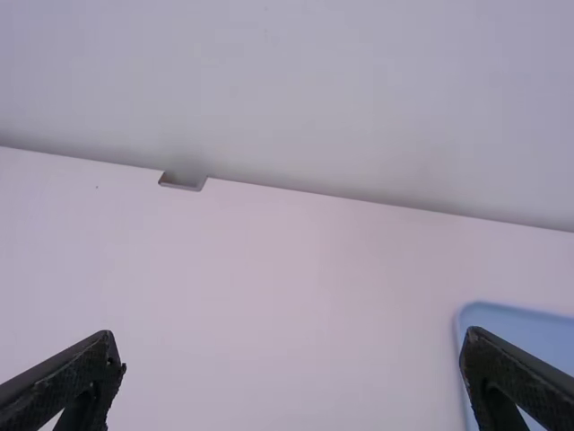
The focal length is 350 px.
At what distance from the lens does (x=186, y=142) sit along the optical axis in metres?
0.503

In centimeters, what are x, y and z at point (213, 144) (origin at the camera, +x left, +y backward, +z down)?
(10.5, -49.7, -10.7)

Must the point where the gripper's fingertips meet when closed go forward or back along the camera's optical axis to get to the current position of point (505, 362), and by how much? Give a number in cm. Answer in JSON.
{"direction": "back", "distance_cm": 2.0}

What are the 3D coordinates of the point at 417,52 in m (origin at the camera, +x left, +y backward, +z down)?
(-0.134, -0.362, -0.173)

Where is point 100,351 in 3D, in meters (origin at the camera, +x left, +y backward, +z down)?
(0.047, -0.087, 0.033)

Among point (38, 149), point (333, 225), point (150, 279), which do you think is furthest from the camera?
point (38, 149)

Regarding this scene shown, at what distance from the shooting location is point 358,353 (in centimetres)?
34.8

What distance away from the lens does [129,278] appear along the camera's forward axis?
0.392 metres

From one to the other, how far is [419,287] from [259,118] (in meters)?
0.285

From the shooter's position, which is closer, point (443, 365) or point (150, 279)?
point (443, 365)

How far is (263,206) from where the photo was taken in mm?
479

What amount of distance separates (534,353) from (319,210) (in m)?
0.283

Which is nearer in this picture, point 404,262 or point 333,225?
point 404,262

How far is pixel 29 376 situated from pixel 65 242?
16.35 inches

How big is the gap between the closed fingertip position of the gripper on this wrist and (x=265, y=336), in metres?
0.274

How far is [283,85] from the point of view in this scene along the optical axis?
0.415 metres

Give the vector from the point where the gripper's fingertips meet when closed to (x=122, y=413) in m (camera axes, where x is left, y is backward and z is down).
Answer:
(0.145, -0.208, 0.133)

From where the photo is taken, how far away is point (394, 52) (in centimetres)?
36.7

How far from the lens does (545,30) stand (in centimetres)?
32.9

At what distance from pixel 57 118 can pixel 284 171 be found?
0.343 m

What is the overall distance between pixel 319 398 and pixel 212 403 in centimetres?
9.7

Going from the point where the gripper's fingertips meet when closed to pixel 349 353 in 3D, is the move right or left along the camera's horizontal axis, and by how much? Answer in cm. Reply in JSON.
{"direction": "right", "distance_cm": 6.0}

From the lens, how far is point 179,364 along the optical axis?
333 millimetres

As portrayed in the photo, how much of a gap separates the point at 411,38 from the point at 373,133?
0.117 m

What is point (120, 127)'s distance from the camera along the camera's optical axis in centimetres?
50.4

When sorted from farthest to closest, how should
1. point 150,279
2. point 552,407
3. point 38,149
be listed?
1. point 38,149
2. point 150,279
3. point 552,407
